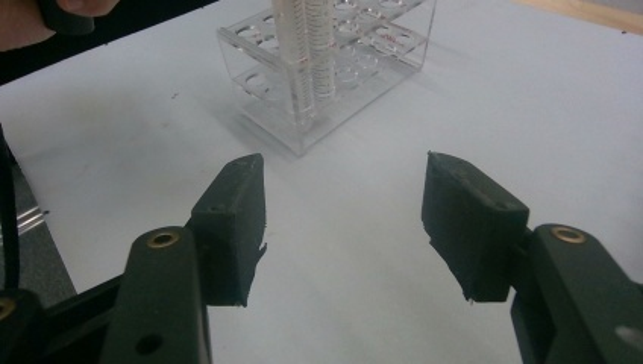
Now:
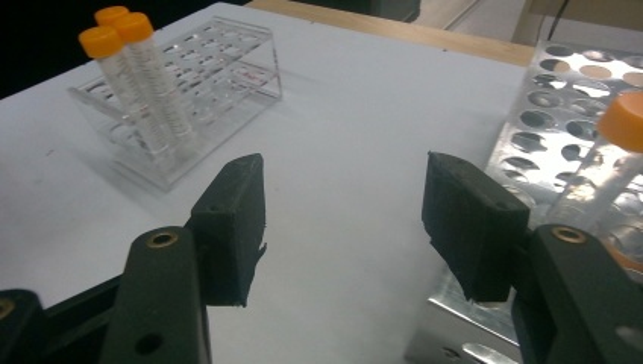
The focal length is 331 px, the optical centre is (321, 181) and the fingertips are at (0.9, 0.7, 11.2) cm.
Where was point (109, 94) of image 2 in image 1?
[259, 40]
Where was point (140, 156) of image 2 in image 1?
[273, 114]
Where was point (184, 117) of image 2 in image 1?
[332, 76]
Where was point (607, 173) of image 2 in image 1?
out of view
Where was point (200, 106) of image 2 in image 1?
[342, 67]
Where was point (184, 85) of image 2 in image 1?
[342, 40]
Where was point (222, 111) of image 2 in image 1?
[368, 75]
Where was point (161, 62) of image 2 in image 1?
[329, 8]
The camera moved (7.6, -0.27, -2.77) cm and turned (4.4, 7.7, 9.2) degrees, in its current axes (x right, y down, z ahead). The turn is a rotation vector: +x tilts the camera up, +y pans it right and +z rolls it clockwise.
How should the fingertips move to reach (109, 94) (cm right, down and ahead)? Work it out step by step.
Same point in image 1: (259, 40)
Lens distortion: small
Corrected for the turn = (259, 40) rotated by (-4.4, -7.7, -9.2) degrees = (194, 80)
Parallax in x = 194 - 109 = 85 px
Pixels from centre = 194 - 321 = -127 px
Depth = (focal length · move right - pixels from centre · move ahead) / parallax = (331 · 7.6 - (-127) · (-2.77)) / 85 = (2515.6 - 351.79) / 85 = 2163.81 / 85 = 25.5 cm
Right of the camera = (x - centre x) · depth / focal length = (109 - 321) · 25.5 / 331 = -16.3 cm
Down from the camera = (y - centre y) · depth / focal length = (94 - 181) · 25.5 / 331 = -6.7 cm
From the fingertips = (right, down, depth) - fingertips = (-16.3, -6.7, 25.5) - (0.9, 0.7, 11.2) = (-17.2, -7.4, 14.3) cm
Between the fingers? no
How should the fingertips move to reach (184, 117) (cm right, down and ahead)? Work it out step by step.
Same point in image 1: (332, 76)
Lens distortion: small
Corrected for the turn = (332, 76) rotated by (-4.4, -7.7, -9.2) degrees = (273, 106)
Parallax in x = 273 - 184 = 89 px
Pixels from centre = 273 - 321 = -48 px
Depth = (focal length · move right - pixels from centre · move ahead) / parallax = (331 · 7.6 - (-48) · (-2.77)) / 89 = (2515.6 - 132.96) / 89 = 2382.64 / 89 = 26.8 cm
Right of the camera = (x - centre x) · depth / focal length = (184 - 321) · 26.8 / 331 = -11.1 cm
Down from the camera = (y - centre y) · depth / focal length = (117 - 181) · 26.8 / 331 = -5.2 cm
From the fingertips = (right, down, depth) - fingertips = (-11.1, -5.2, 26.8) - (0.9, 0.7, 11.2) = (-12.0, -5.9, 15.6) cm
Between the fingers? no
